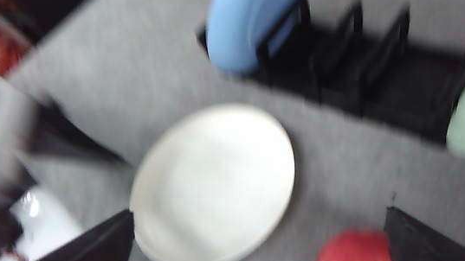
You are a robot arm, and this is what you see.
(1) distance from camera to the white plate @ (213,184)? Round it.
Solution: It's roughly 0.46 m from the lens.
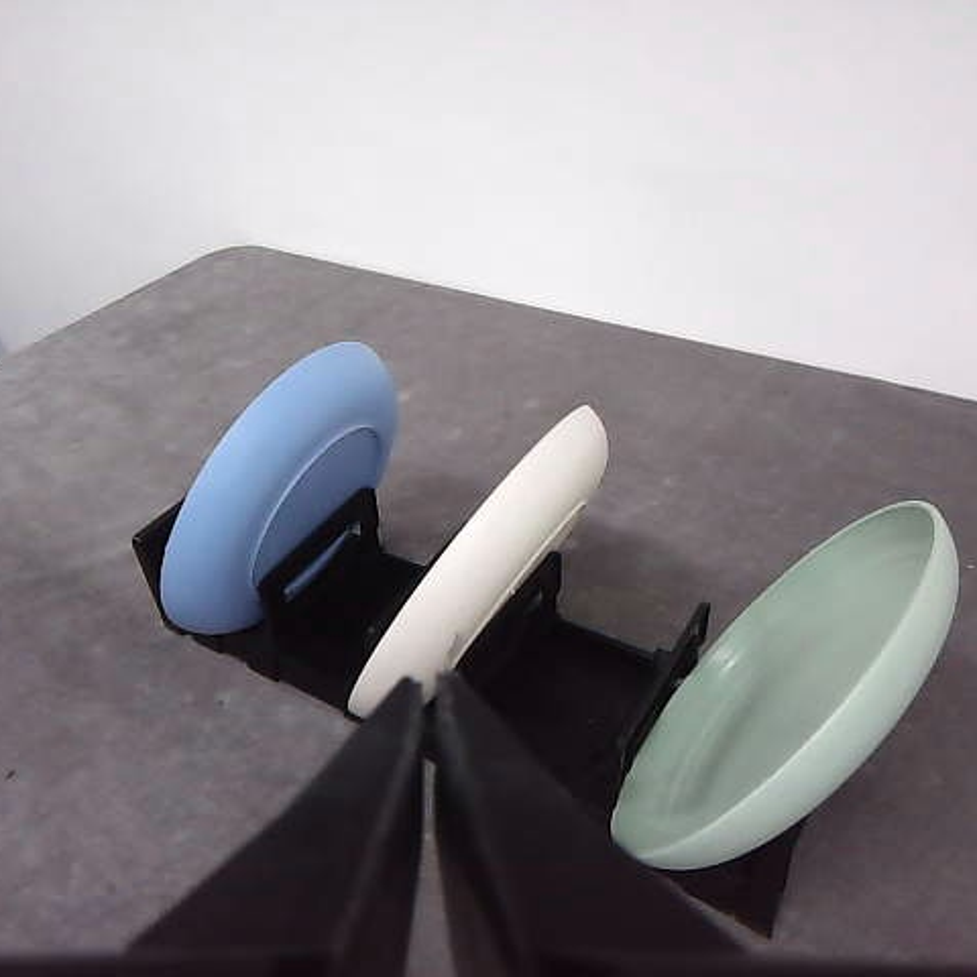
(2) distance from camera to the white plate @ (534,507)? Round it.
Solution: It's roughly 0.40 m from the lens.
